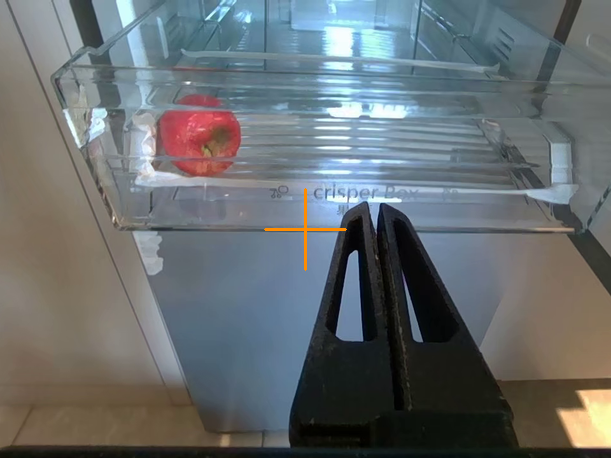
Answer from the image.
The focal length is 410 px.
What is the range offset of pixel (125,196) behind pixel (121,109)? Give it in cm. 5.0cm.
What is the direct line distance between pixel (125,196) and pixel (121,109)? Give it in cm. 8.2cm.
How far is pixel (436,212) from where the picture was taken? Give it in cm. 38.3cm.
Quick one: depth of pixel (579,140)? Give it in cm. 35.4cm.
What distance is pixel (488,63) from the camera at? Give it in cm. 60.0cm.
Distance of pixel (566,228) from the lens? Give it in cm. 40.9cm.
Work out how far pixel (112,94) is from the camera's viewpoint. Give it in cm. 31.8cm.
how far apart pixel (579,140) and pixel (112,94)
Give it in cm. 39.7cm.
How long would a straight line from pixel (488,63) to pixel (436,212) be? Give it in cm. 35.7cm.
